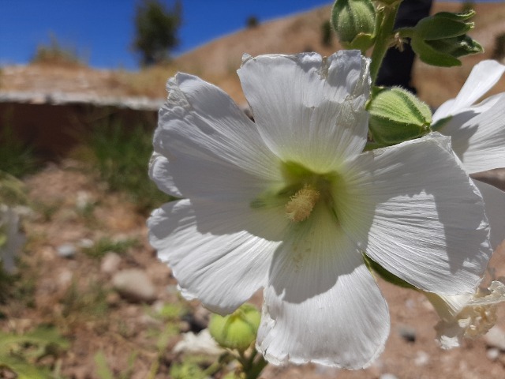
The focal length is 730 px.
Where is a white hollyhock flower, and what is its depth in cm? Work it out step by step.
Pixel: (307, 207)
Opposite edges: (158, 126), (470, 292)
Apparent span = √((470 − 158)² + (292 − 126)²) = 353 px
True span ≈ 9.1 cm
Depth = focal length × true span / apparent span = 730 × 9.1 / 353 = 18.8 cm
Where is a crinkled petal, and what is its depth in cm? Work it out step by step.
Pixel: (417, 214)
Opposite edges: (361, 155), (478, 282)
Apparent span = √((478 − 361)² + (282 − 155)²) = 173 px
True span ≈ 4.2 cm
Depth = focal length × true span / apparent span = 730 × 4.2 / 173 = 17.7 cm
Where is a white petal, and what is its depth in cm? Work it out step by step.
Pixel: (321, 302)
Opposite edges: (315, 210), (329, 365)
Apparent span = √((329 − 315)² + (365 − 210)²) = 156 px
True span ≈ 4.0 cm
Depth = focal length × true span / apparent span = 730 × 4.0 / 156 = 18.7 cm
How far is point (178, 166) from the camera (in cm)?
19.1
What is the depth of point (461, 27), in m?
0.207
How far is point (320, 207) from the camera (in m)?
0.211
